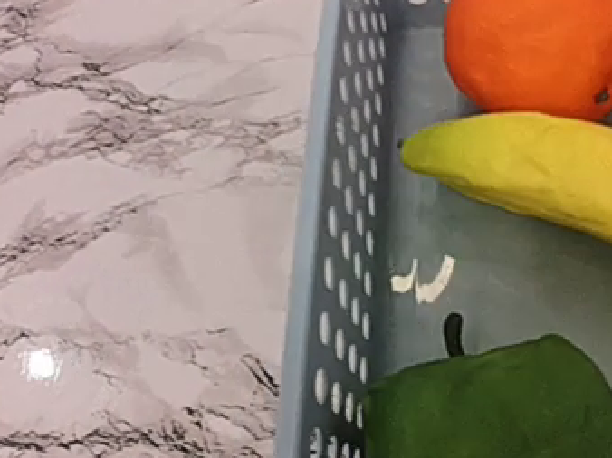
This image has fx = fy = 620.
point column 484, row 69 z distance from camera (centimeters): 20.3
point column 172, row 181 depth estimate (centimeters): 27.6
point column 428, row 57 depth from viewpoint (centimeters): 26.9
